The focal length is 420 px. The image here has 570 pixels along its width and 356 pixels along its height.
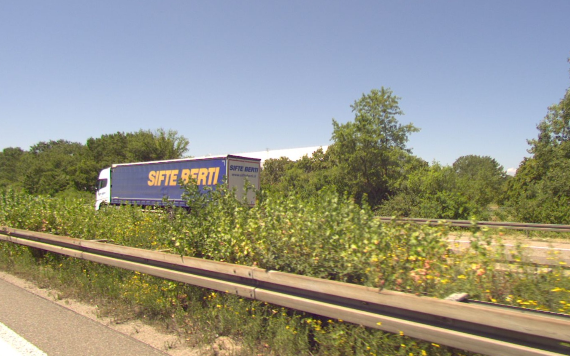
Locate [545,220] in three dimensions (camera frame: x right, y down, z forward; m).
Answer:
(13.38, 2.15, 21.27)

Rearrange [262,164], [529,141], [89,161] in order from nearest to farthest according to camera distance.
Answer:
[262,164] → [529,141] → [89,161]

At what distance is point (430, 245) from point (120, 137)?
8256 centimetres

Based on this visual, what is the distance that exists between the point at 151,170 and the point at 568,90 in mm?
25512

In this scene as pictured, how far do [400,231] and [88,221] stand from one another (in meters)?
6.75

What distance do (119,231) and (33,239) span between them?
1734mm

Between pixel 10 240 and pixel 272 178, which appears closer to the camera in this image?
pixel 10 240

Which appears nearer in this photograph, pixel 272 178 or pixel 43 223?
pixel 43 223

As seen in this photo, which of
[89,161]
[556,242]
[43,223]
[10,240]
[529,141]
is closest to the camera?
[43,223]

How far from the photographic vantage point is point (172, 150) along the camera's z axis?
74950mm

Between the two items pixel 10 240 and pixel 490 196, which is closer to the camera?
pixel 10 240

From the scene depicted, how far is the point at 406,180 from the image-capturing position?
28662 mm

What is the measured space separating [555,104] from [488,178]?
17.5 ft

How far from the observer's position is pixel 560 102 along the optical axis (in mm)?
22703

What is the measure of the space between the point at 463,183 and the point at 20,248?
23.8 m

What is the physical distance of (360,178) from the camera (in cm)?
2825

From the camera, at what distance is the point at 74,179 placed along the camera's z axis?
68336 millimetres

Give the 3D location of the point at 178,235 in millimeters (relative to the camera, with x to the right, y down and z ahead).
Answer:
(-2076, 1098, 8234)

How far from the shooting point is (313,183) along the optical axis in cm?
3320

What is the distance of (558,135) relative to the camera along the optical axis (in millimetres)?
23498

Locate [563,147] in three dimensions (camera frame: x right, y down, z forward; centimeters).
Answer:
(1492, -160, 2224)

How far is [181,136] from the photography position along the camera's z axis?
76.9 m

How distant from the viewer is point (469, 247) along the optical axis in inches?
140
